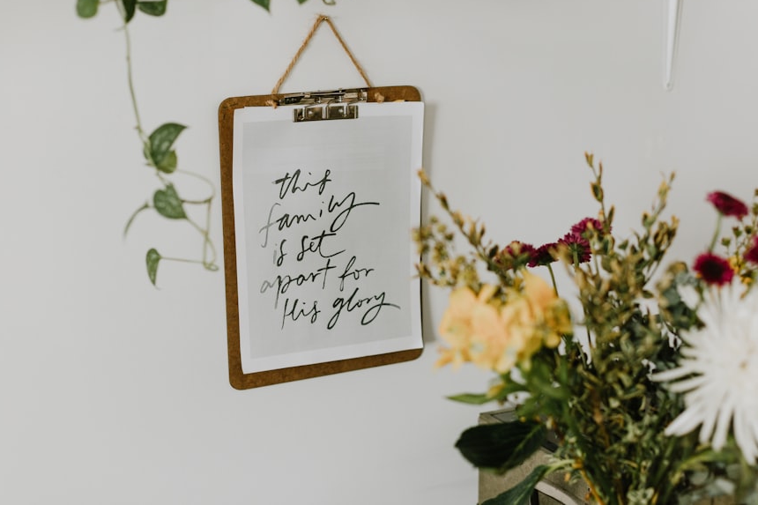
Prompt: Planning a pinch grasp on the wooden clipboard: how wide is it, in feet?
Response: Close to 0.7 feet.

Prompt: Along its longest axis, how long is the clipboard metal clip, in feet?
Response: I'd put the clipboard metal clip at 0.3 feet.

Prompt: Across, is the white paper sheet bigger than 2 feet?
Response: No

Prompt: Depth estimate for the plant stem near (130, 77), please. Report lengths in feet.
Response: I'd estimate 3.7 feet.

